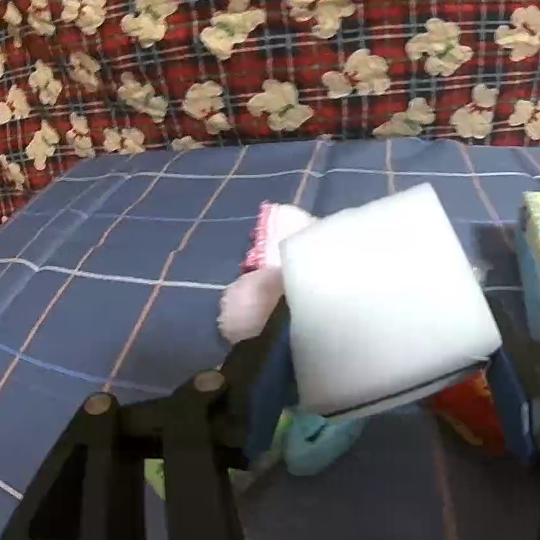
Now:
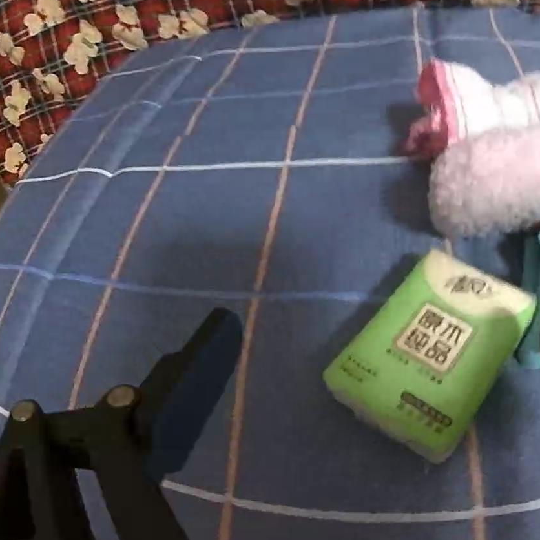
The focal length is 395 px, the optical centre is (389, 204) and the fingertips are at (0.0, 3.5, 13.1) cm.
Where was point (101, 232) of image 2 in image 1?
[20, 314]
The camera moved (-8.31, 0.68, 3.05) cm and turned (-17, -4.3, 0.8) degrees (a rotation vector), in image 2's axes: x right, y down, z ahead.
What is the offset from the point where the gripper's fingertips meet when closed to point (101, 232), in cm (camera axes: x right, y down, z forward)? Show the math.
Same point in image 1: (20, 314)
Lens distortion: too large to triangulate
Estimated depth ≈ 19.7 cm
Right of the camera ≈ -17.9 cm
Down from the camera ≈ 1.7 cm
From the fingertips = (right, down, depth) - fingertips = (-17.9, 1.7, 19.7) - (0.0, 3.5, 13.1) = (-17.9, -1.8, 6.6) cm
Between the fingers? no
